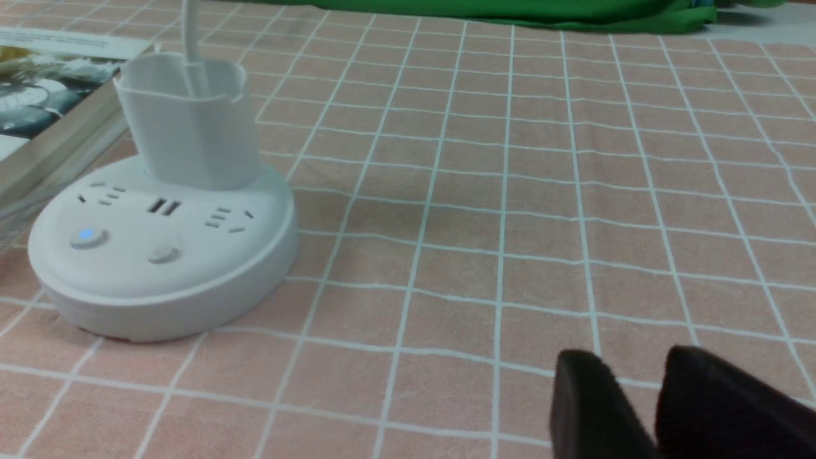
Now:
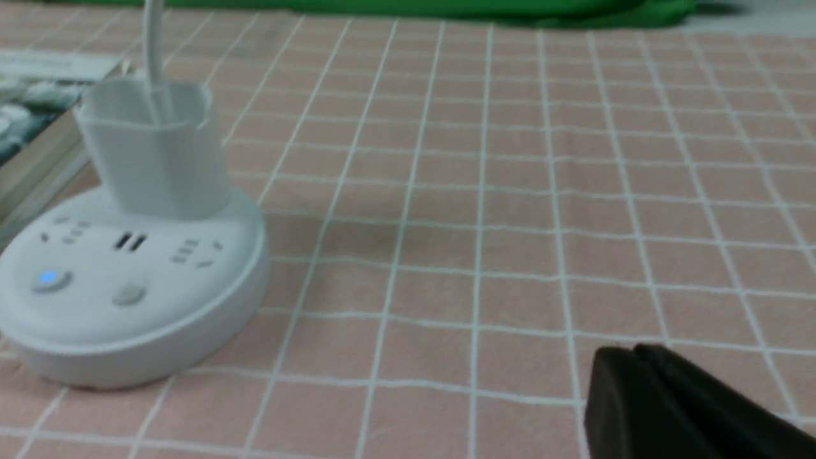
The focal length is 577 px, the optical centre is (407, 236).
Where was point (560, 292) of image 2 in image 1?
[583, 276]
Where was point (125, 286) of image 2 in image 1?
[160, 246]
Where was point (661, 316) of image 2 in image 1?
[684, 303]
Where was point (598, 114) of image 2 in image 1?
[621, 112]
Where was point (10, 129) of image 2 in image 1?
[47, 100]
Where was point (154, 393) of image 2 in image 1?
[186, 347]
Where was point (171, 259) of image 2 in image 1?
[204, 224]
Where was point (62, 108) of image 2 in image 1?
[97, 83]
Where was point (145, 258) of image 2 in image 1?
[179, 222]
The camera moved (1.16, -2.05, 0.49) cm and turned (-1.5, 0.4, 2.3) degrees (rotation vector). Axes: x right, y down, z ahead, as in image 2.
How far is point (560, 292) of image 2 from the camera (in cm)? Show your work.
Same point in image 1: (583, 276)
Lens distortion: small
With the camera's turn undone = (583, 276) rotated by (1.5, -0.4, -2.3) degrees = (580, 254)
Shift in y = 254 - 292 = -38 px
Pixels from centre = 254 - 236 = 18 px
Depth = (focal length * move down - pixels from centre * move ahead) / shift = (577 * (-2.05) - 18 * 0.49) / (-38) = (-1182.85 - 8.82) / (-38) = -1191.67 / (-38) = 31.4 cm
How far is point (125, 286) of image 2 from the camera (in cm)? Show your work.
Same point in image 1: (160, 246)
Lens distortion: small
With the camera's turn undone = (160, 246) rotated by (1.5, -0.4, -2.3) degrees = (156, 241)
Shift in y = 241 - 286 = -45 px
Pixels from centre = 241 - 236 = 5 px
Depth = (focal length * move down - pixels from centre * move ahead) / shift = (577 * (-2.05) - 5 * 0.49) / (-45) = (-1182.85 - 2.45) / (-45) = -1185.3 / (-45) = 26.3 cm
